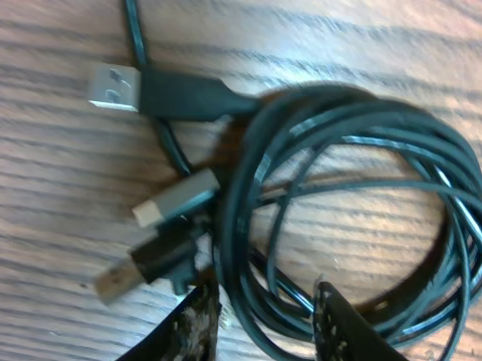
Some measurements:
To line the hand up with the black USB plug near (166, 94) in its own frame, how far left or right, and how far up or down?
The sideways and vertical offset from the gripper's axis to the black USB plug near (166, 94) is 3.2 centimeters to the left and 5.2 centimeters up.

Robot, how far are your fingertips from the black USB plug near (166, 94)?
Around 7.0 centimeters to the black USB plug near (166, 94).

